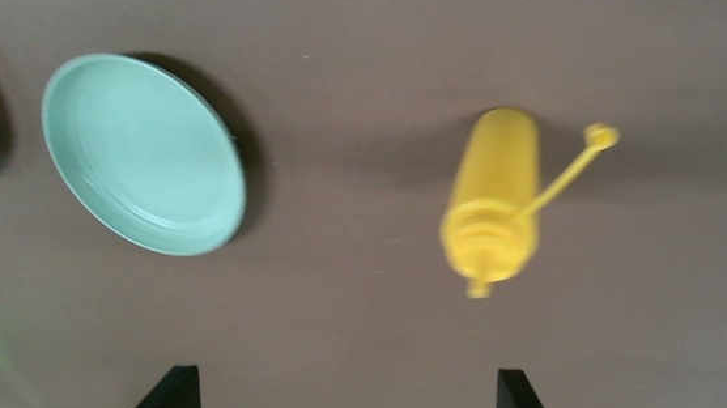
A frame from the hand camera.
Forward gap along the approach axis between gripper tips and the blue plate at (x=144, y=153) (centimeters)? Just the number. 32.0
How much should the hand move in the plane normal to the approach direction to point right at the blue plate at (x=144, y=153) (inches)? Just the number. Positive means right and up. [-8.4, 2.5]
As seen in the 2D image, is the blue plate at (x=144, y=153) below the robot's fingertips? no
